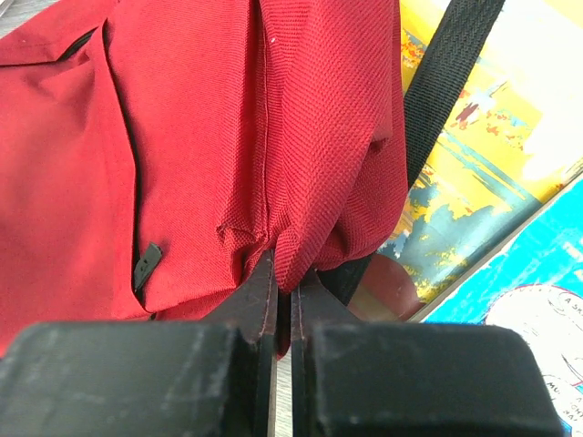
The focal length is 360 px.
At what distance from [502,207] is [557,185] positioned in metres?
0.025

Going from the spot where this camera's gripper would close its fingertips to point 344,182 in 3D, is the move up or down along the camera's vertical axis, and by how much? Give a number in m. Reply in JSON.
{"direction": "up", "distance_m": 0.028}

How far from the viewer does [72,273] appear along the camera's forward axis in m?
0.289

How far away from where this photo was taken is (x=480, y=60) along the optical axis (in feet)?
0.588

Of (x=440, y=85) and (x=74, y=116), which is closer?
(x=440, y=85)

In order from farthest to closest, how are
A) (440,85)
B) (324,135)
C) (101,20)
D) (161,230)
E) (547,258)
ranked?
(101,20) > (161,230) > (440,85) > (547,258) > (324,135)

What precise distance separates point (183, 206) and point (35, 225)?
193mm

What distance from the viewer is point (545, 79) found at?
0.553 ft

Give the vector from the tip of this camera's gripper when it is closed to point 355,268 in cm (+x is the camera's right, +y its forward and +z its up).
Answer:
(3.6, 3.9, -0.8)

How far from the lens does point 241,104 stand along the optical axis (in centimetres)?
15.9

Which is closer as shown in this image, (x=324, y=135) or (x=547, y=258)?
(x=324, y=135)

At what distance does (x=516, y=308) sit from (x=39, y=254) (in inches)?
13.89

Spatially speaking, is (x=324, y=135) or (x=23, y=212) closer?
(x=324, y=135)

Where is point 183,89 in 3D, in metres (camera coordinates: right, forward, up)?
(-0.069, 0.224, 0.081)

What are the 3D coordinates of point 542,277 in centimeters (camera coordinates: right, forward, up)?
(11.2, 15.9, -2.7)

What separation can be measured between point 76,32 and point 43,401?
15.09 inches

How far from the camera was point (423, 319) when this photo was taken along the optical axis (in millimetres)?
175

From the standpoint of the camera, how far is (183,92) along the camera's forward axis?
0.733 ft

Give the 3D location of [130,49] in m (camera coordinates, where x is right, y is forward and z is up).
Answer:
(-0.122, 0.265, 0.126)

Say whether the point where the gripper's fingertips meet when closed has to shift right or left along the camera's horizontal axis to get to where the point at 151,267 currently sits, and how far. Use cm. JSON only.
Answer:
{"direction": "left", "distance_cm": 8.4}

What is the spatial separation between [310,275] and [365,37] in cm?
7.5

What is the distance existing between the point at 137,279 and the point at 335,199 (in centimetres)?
17.5

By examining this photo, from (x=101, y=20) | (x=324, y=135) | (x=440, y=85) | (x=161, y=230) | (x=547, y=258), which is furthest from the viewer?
(x=101, y=20)

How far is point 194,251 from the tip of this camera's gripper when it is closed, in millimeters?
70

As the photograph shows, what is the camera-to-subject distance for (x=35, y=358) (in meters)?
0.032

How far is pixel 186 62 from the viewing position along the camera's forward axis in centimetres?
22.3

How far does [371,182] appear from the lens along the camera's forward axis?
5.34 inches
